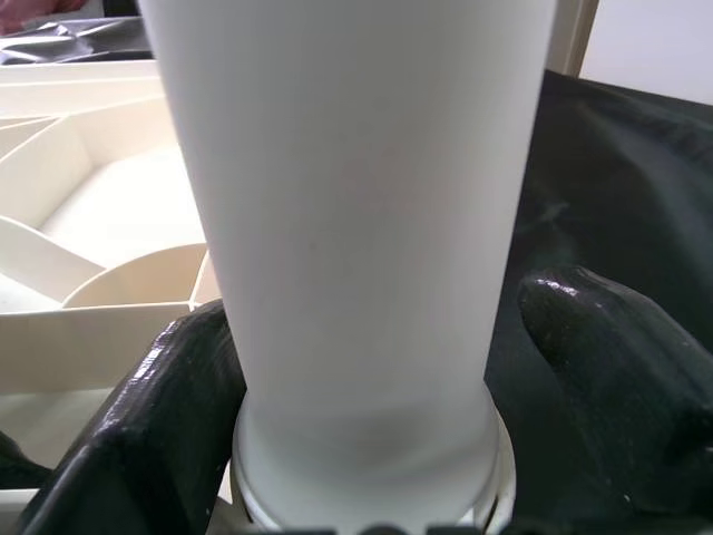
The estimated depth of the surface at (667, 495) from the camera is 6.1 cm.
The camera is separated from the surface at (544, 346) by 8.8 cm.
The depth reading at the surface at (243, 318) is 6.0 cm.
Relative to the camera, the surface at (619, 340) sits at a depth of 6.7 cm.
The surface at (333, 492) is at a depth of 6.6 cm.
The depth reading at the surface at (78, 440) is 6.0 cm.
